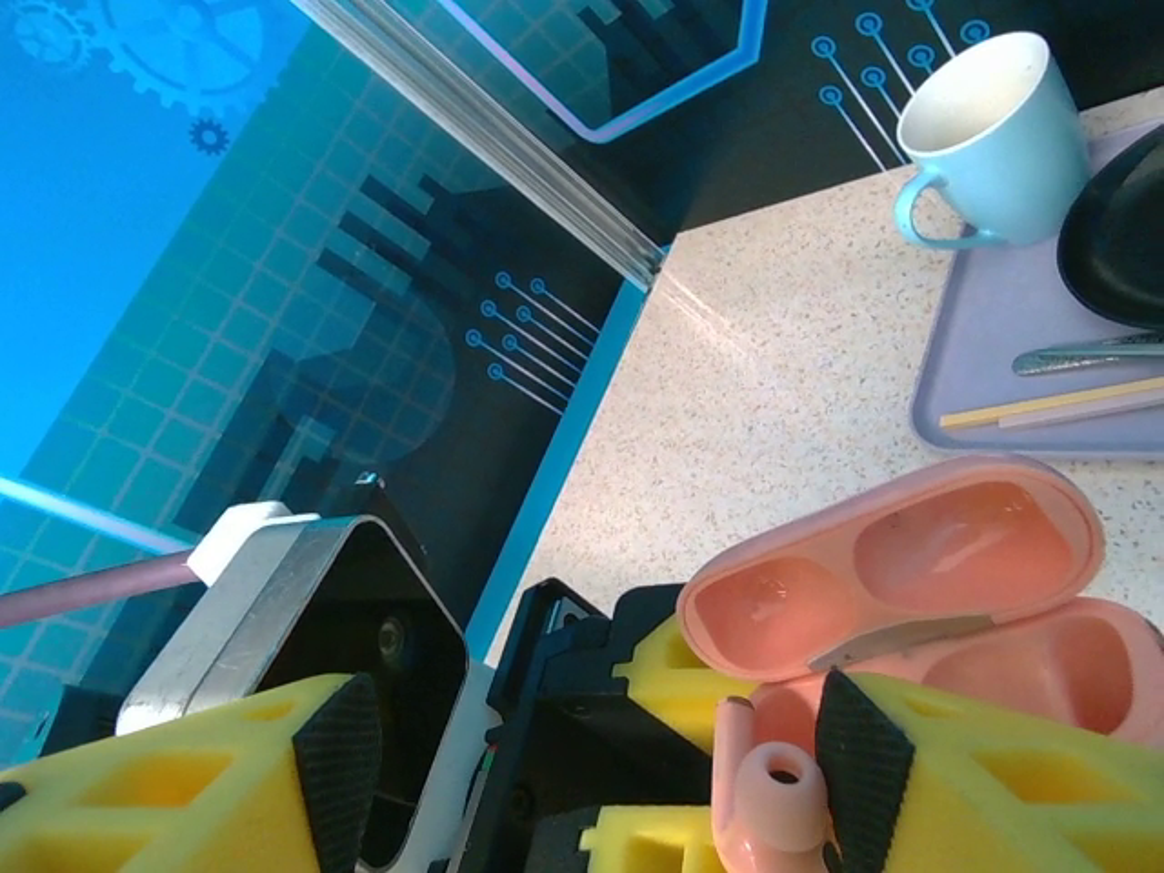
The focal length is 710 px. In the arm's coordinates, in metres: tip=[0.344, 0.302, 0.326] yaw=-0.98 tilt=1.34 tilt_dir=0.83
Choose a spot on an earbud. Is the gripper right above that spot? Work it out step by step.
Earbud: pixel (773, 801)
Going straight down, the gripper lands at: (711, 757)
Error right in the image: about 0.011 m
Error up in the image: about -0.009 m
Image right, in the arm's axes = (cos(yaw), sin(yaw)) = (cos(-0.98), sin(-0.98)) = (0.557, -0.830)
Image up, in the arm's axes = (-sin(yaw), cos(yaw)) = (0.830, 0.557)
Move = error right * image right + error up * image up = 0.011 * (0.557, -0.830) + (-0.009) * (0.830, 0.557) = (-0.001, -0.014) m
Goal = tip + move = (0.344, 0.302) + (-0.001, -0.014) = (0.343, 0.288) m
Distance to move = sqrt((-0.001)^2 + (-0.014)^2) = 0.014 m
Lined up (within 0.02 m)? 0.014 < 0.02, so yes
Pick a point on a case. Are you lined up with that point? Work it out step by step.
Case: pixel (1073, 664)
Going straight down, the gripper lands at: (711, 757)
Error right in the image: about 0.047 m
Error up in the image: about 0.001 m
Image right, in the arm's axes = (cos(yaw), sin(yaw)) = (cos(-0.98), sin(-0.98)) = (0.557, -0.830)
Image up, in the arm's axes = (-sin(yaw), cos(yaw)) = (0.830, 0.557)
Move = error right * image right + error up * image up = 0.047 * (0.557, -0.830) + 0.001 * (0.830, 0.557) = (0.027, -0.038) m
Goal = tip + move = (0.344, 0.302) + (0.027, -0.038) = (0.371, 0.264) m
Distance to move = sqrt(0.027^2 + (-0.038)^2) = 0.047 m
Lined up (within 0.02 m)? 0.047 >= 0.02, so no
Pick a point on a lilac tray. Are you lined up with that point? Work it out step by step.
Lilac tray: pixel (983, 390)
Going straight down, the gripper lands at: (711, 757)
Error right in the image: about 0.029 m
Error up in the image: about 0.280 m
Image right, in the arm's axes = (cos(yaw), sin(yaw)) = (cos(-0.98), sin(-0.98)) = (0.557, -0.830)
Image up, in the arm's axes = (-sin(yaw), cos(yaw)) = (0.830, 0.557)
Move = error right * image right + error up * image up = 0.029 * (0.557, -0.830) + 0.280 * (0.830, 0.557) = (0.249, 0.132) m
Goal = tip + move = (0.344, 0.302) + (0.249, 0.132) = (0.593, 0.434) m
Distance to move = sqrt(0.249^2 + 0.132^2) = 0.282 m
Lined up (within 0.02 m)? 0.282 >= 0.02, so no
